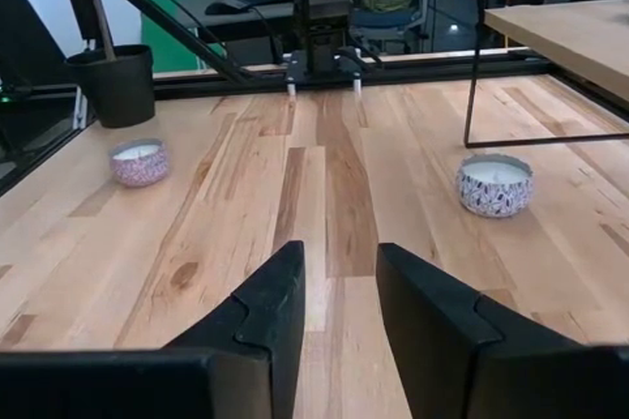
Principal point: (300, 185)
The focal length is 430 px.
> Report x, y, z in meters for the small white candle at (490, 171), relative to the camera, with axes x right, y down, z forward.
(0.159, -0.012, 0.372)
